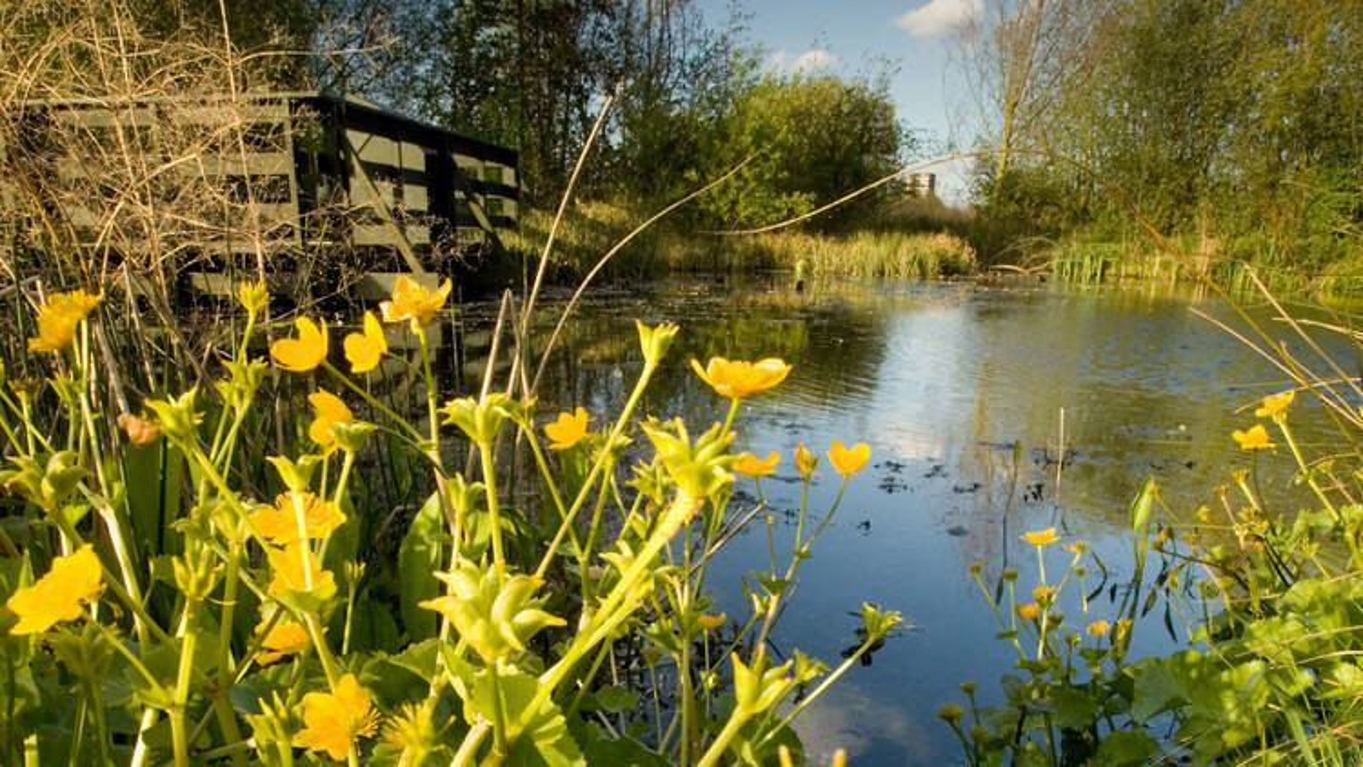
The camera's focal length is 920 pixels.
Operator: I want to know how far the green leaf @ (420, 569) is from the green stem @ (598, 466).
Robot: I'd say 189 mm.
Operator: camera to the green leaf @ (420, 569) distance pls
Robot: I'd say 639 mm.
Operator: Say which is nearer to the lens: the green stem @ (598, 466) or the surface at (500, 604).
Robot: Should be the surface at (500, 604).
Operator: i need the depth for the surface at (0, 440)
Robot: Around 728 mm.
Operator: Give the depth of the surface at (144, 497) relative to the camera.
Robot: 664 mm.
Operator: Not the pixel distance, the real one: how far is the surface at (0, 440) from the surface at (500, 604)?
Robot: Around 534 mm.
